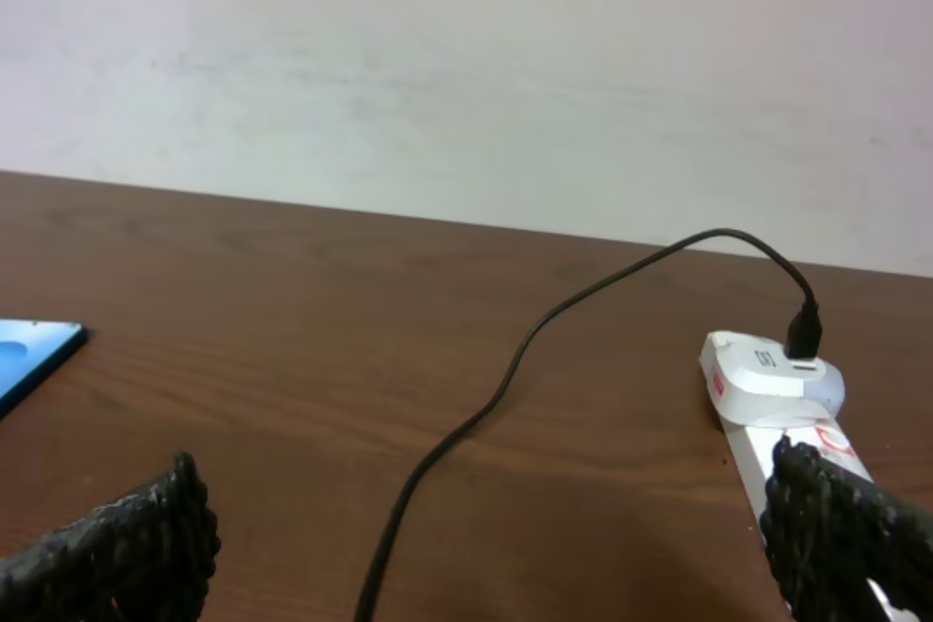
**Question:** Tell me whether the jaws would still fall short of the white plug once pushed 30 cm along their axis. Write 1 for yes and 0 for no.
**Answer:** 0

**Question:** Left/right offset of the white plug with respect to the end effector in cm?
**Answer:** 16.3 cm right

